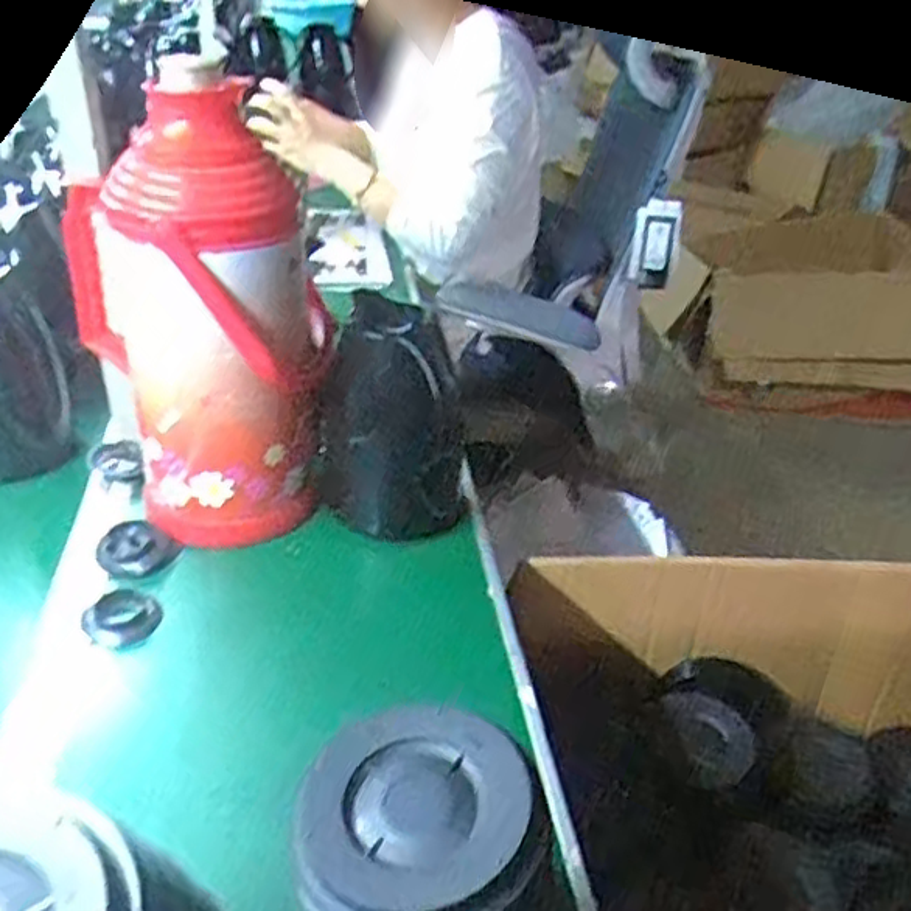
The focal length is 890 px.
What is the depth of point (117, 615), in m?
0.691
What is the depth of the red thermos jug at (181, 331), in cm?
73.5
